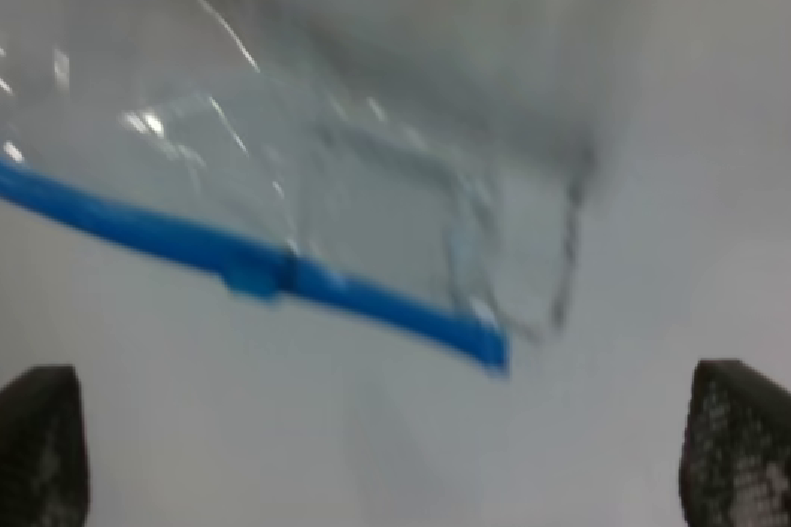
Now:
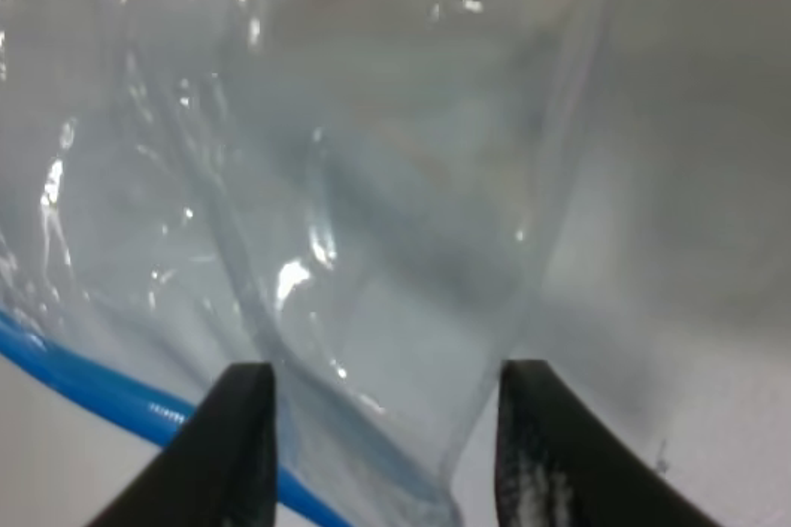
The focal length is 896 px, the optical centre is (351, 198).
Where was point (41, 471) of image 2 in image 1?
[22, 317]
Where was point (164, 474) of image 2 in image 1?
on the gripper
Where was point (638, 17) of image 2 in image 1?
out of view
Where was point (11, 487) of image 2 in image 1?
out of view
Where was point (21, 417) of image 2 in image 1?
out of view
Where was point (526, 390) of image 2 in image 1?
on the gripper
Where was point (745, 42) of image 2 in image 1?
out of view
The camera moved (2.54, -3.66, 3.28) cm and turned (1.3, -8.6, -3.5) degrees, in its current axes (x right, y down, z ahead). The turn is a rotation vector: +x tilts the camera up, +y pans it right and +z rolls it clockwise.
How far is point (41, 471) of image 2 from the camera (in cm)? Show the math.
Match in image 1: (22, 317)
Lens distortion: small
With the camera's turn undone = (22, 317) rotated by (-1.3, 8.6, 3.5) degrees = (160, 317)
Shift in y = 317 - 471 = -154 px
Pixels from centre = 317 - 198 = 119 px
Depth = (focal length × move down - pixels from centre × move ahead) / shift = (896 × (-3.66) - 119 × 3.28) / (-154) = (-3279.36 - 390.32) / (-154) = -3669.68 / (-154) = 23.8 cm
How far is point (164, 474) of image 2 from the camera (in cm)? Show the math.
Match in image 1: it moves with the camera, so can't triangulate
Estimated depth ≈ 8.9 cm
